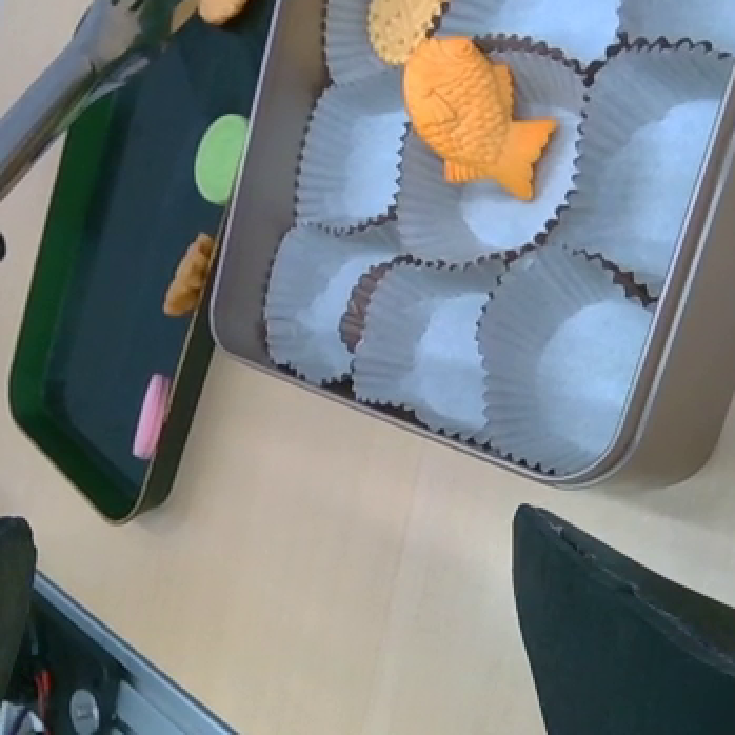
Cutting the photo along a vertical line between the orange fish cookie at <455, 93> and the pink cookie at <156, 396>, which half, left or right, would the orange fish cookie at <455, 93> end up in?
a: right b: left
a
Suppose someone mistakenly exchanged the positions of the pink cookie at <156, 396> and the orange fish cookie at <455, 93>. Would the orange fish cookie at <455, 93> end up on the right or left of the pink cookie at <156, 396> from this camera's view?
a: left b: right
a
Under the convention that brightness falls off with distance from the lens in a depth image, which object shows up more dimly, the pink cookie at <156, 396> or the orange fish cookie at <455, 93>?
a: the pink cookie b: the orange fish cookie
a
